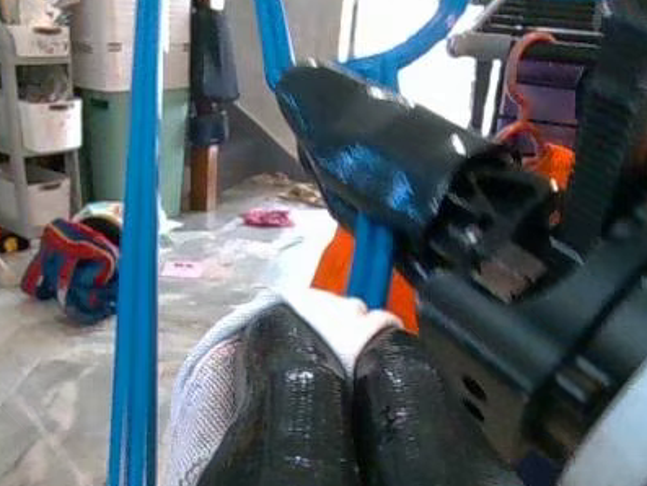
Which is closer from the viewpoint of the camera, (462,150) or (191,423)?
(191,423)

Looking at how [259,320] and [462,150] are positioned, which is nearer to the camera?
[259,320]

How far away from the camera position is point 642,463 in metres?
0.100

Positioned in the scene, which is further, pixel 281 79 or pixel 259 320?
pixel 281 79

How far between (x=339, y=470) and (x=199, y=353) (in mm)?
47

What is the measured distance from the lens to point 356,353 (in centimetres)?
8.3

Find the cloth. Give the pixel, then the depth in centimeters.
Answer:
(201, 400), 9.6 centimeters

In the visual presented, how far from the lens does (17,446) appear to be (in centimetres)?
127.1

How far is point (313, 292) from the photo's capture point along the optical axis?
9.8cm

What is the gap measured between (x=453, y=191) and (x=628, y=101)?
1.53 inches

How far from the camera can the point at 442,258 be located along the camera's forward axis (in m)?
0.143

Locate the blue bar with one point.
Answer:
(140, 235)

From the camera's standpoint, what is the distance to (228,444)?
0.064 m

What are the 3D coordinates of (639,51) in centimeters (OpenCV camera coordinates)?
(5.0, -3.0, 11.0)

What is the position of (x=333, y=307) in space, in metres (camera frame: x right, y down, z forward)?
(0.001, 0.009, 0.093)

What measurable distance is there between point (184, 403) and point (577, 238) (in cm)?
8.1

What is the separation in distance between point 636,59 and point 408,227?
0.179ft

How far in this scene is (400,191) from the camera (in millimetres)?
148

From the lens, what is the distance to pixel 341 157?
6.42 inches
